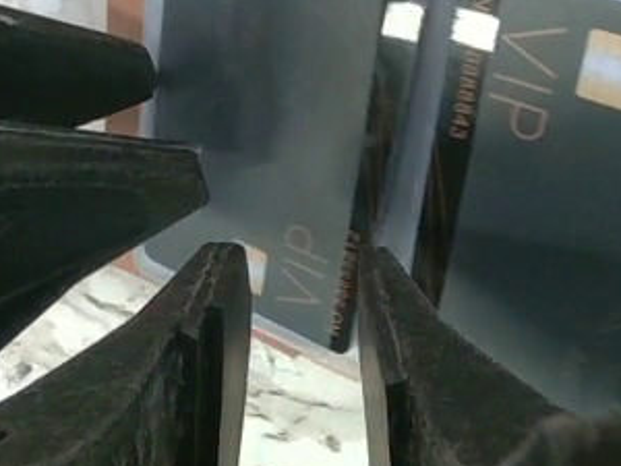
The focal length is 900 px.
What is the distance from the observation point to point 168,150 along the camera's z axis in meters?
0.16

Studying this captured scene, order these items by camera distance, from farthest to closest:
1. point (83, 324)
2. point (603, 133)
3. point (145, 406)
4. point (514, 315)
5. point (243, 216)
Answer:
point (83, 324) → point (243, 216) → point (514, 315) → point (603, 133) → point (145, 406)

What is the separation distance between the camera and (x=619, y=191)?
0.13 meters

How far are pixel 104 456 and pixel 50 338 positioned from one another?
199mm

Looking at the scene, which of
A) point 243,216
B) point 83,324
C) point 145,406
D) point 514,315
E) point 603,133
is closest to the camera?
point 145,406

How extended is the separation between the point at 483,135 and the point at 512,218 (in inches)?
0.56

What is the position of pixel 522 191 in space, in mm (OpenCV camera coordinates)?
(34, -7, 142)

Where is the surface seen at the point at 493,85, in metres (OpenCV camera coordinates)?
(0.029, -0.023, 0.139)

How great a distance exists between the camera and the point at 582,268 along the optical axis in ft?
0.46

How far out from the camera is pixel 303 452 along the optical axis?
0.22 m

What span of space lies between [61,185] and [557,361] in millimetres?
86

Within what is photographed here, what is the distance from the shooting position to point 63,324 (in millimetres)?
251

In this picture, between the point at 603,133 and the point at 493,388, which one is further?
the point at 603,133

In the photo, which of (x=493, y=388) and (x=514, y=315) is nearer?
(x=493, y=388)

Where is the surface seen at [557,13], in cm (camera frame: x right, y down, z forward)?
(3.7, -3.3, 13.0)

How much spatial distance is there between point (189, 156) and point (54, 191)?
27mm

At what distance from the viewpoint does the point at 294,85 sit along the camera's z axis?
165 millimetres

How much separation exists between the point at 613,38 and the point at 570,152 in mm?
18

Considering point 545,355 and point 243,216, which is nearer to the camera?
point 545,355

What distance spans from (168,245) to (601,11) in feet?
0.36

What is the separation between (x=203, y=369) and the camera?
101mm

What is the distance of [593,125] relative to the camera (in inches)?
5.19

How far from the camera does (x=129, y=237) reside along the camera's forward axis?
0.528 ft
